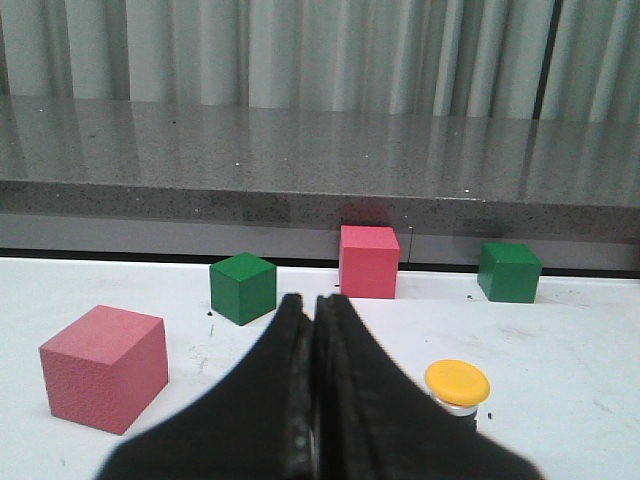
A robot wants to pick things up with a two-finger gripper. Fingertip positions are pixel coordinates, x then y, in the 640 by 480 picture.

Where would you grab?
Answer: [[204, 309], [278, 279]]

